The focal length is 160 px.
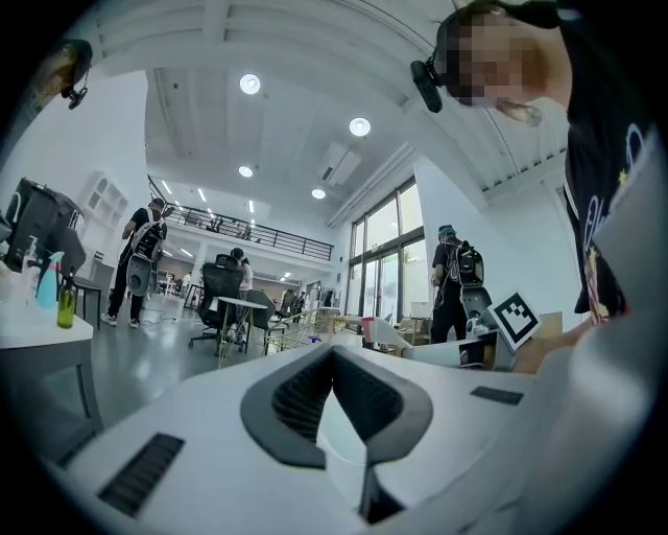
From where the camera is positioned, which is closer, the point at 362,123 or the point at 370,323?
the point at 370,323

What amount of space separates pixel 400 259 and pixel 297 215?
5000mm

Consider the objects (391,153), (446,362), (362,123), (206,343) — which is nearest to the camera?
(446,362)

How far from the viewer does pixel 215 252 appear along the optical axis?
4.98 metres

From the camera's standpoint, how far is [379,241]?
4.64 meters

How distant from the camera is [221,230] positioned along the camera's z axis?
212.66 inches

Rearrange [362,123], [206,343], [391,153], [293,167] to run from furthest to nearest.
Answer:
[293,167], [391,153], [362,123], [206,343]

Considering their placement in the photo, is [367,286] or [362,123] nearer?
[362,123]

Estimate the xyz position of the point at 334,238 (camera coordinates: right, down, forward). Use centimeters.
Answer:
(16.7, -112.7, 695.8)

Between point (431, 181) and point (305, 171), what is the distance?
423.9cm

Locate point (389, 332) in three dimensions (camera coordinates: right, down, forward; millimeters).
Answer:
(78, 92, 191)

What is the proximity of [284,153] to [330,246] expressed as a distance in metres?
4.01

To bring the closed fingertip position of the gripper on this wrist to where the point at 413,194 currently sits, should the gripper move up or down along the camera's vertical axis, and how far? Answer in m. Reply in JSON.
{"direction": "up", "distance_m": 1.883}

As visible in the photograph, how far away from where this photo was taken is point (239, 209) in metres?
6.85

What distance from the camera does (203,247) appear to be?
4.47 metres

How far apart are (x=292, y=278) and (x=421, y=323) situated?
5910 millimetres

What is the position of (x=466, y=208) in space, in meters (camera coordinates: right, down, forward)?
(2.293, -0.941, 2.098)

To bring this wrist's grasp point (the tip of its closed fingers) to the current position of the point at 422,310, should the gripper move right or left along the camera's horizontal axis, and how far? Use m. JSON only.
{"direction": "right", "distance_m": 1.442}

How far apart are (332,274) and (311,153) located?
4475 millimetres

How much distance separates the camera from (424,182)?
9.965 feet

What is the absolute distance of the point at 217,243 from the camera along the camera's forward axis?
187.05 inches

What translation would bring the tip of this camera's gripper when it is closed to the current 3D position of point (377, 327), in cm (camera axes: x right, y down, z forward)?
(5.0, 2.6, 7.3)

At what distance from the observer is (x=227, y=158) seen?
462.4 cm

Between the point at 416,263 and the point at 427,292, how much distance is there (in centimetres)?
70.0

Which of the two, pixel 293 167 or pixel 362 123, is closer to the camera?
pixel 362 123

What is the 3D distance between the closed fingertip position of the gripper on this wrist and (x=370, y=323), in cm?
8.0

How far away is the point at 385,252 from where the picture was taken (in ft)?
13.92
